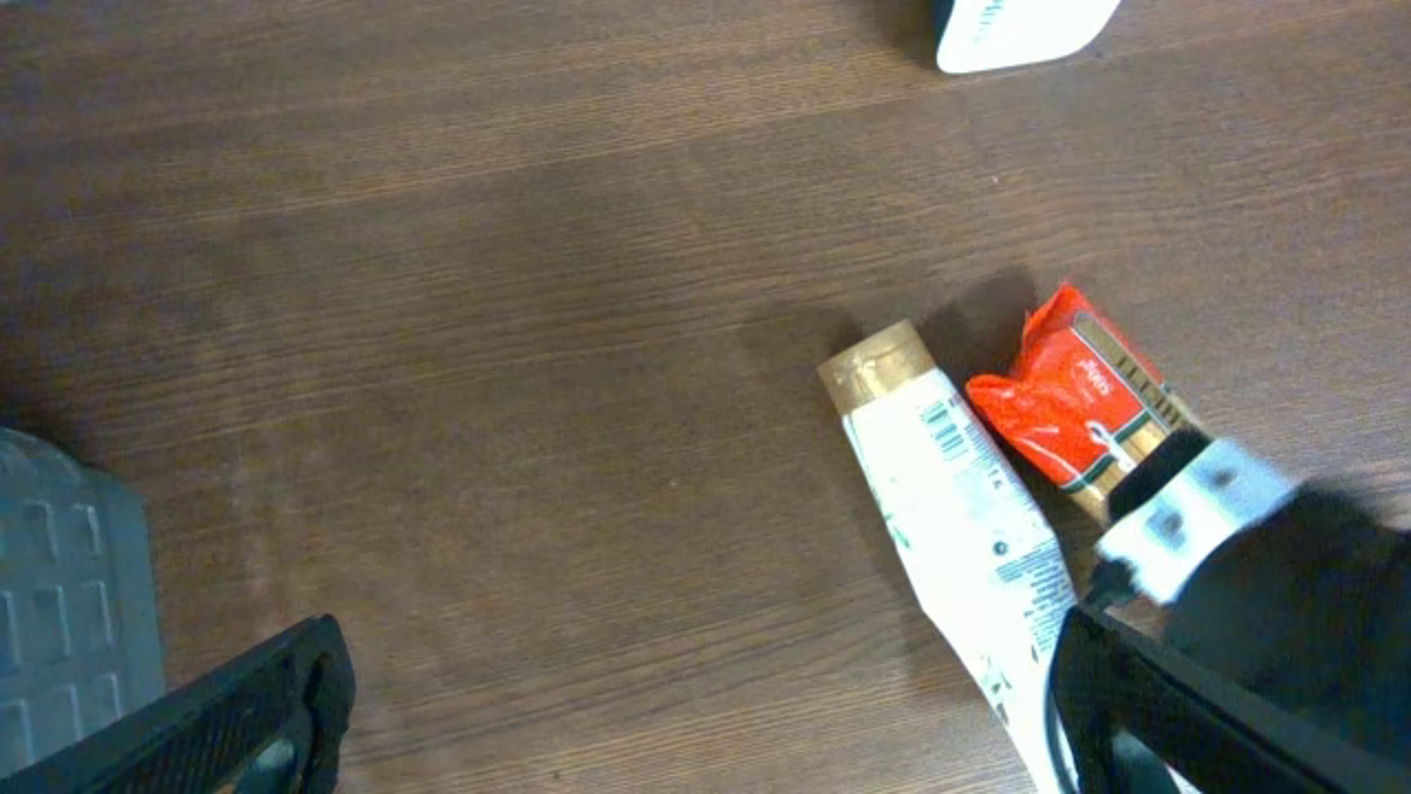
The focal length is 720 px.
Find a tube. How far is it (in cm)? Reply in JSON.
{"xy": [973, 537], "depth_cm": 30.6}
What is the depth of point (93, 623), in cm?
28.2
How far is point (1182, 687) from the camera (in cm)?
7.0
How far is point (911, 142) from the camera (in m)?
0.380
